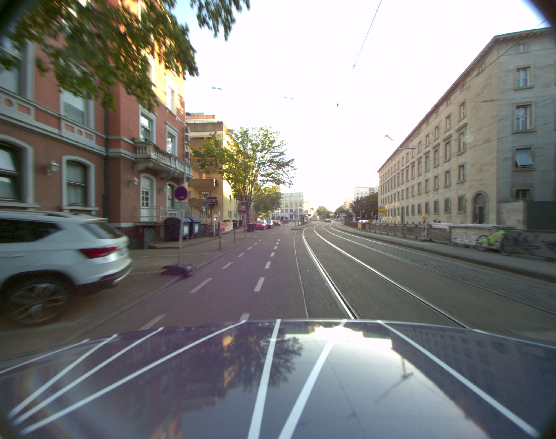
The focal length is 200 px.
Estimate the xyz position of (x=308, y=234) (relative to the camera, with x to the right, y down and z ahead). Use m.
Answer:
(2.96, 1.31, 19.69)

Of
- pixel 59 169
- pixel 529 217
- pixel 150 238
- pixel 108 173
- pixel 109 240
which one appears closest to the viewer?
pixel 109 240

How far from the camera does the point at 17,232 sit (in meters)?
2.77

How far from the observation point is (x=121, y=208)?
34.0 ft

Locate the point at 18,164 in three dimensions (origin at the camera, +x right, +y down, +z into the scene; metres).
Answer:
(-9.34, -2.07, 7.01)

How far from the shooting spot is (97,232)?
366cm

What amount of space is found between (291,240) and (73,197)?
1226 cm

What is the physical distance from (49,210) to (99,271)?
26.0 ft

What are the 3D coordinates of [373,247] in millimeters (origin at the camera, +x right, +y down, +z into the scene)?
(5147, 1422, 10627)

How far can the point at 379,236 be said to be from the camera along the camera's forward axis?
1554 cm

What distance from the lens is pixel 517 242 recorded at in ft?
22.5

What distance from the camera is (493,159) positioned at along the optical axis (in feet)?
68.7

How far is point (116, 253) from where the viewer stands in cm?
363

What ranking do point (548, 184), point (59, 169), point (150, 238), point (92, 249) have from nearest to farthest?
point (92, 249)
point (59, 169)
point (150, 238)
point (548, 184)

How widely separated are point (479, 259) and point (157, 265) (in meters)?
11.4

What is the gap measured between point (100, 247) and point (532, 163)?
33342mm

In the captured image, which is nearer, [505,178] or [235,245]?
[235,245]

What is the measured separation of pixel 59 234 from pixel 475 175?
34.6 metres

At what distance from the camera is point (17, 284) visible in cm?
262

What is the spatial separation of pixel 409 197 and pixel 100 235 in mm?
53195

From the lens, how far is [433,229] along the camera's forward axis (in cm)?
1119

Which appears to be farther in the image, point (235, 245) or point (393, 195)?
point (393, 195)

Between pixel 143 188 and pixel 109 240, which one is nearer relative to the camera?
pixel 109 240
